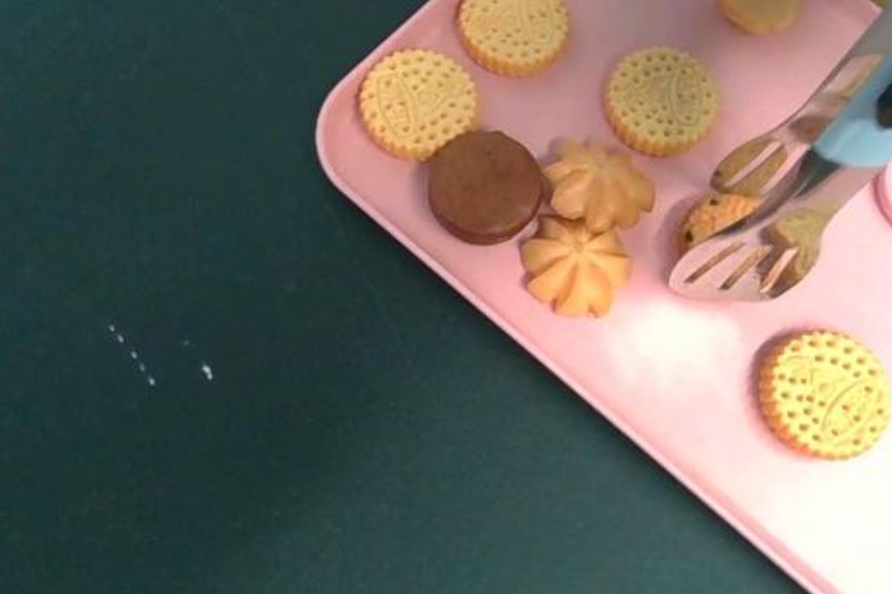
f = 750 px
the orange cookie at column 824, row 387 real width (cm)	5
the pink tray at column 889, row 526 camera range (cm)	27
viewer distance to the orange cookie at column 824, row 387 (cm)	28
